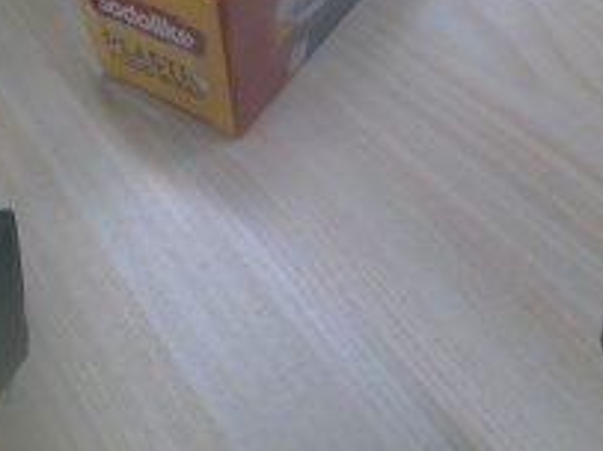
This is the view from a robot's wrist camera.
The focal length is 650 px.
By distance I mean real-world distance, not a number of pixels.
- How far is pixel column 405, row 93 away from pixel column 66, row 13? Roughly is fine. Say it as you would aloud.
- twelve centimetres
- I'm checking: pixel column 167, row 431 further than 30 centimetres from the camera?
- no
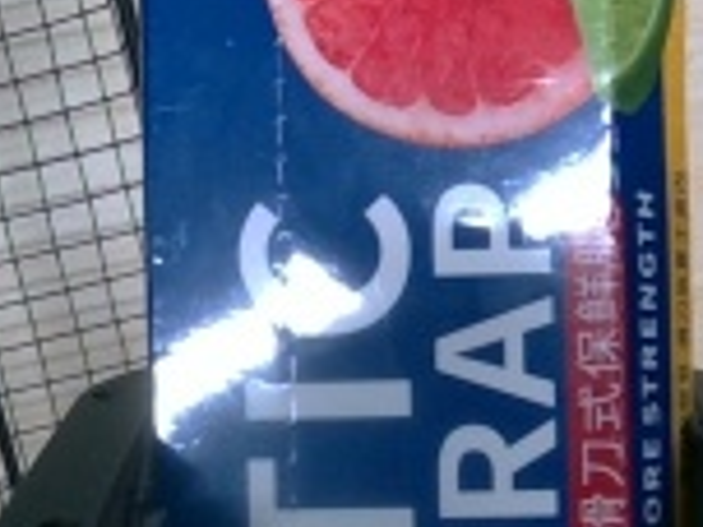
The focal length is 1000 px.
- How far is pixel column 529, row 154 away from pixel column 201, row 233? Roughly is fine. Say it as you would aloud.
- three centimetres
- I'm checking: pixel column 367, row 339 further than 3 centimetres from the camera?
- yes
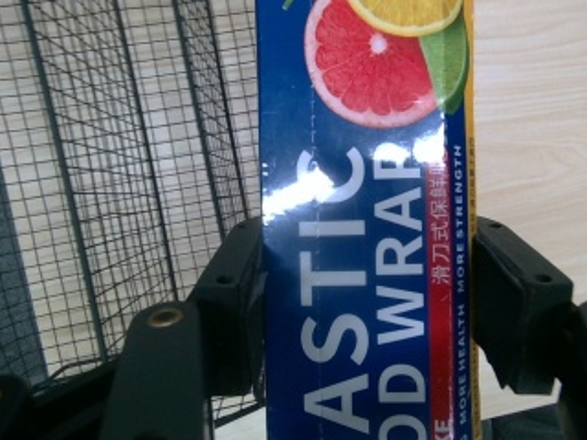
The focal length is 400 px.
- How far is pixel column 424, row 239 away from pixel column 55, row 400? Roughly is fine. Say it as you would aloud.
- seven centimetres
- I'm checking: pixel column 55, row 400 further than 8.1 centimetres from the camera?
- no
